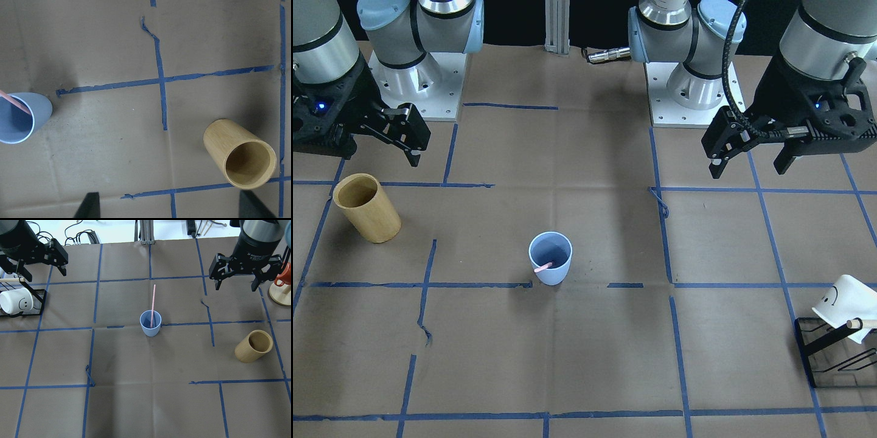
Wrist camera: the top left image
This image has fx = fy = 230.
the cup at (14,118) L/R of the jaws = left
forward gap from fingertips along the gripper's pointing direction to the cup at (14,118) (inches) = 9.8
